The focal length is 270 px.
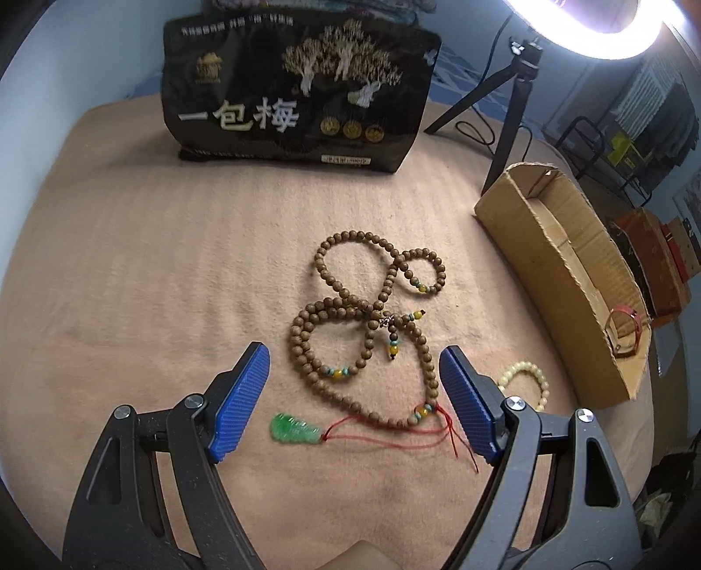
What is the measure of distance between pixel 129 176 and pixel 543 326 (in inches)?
17.34

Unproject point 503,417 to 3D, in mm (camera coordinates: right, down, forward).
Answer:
(47, 43, 65)

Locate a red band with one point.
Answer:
[624,330]

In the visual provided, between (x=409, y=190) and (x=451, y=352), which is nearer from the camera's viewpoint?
(x=451, y=352)

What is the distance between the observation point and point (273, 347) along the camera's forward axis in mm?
160

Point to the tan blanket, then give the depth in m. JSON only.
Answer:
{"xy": [154, 262], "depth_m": 0.165}

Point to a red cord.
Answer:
[401,445]

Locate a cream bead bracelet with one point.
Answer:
[528,381]

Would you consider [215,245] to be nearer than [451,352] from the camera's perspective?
No

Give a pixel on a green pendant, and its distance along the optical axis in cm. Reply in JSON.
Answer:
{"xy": [293, 429], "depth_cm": 14.0}

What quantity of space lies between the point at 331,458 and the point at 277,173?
0.230 metres

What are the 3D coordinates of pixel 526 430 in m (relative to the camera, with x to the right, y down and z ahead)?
(0.051, 0.045, 0.057)

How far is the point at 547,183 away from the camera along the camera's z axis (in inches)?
11.06

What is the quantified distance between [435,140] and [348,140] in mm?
162

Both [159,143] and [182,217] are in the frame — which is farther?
[159,143]

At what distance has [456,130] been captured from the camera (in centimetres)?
34.6

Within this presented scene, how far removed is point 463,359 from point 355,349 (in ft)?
0.277

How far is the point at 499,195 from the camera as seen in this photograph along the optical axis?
0.708ft

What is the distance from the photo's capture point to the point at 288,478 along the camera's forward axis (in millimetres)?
124

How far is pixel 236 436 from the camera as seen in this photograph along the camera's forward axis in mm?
71

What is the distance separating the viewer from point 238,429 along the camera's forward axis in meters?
0.074

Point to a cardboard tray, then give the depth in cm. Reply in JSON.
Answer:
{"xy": [565, 281], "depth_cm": 16.9}

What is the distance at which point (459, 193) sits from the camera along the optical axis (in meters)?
0.269
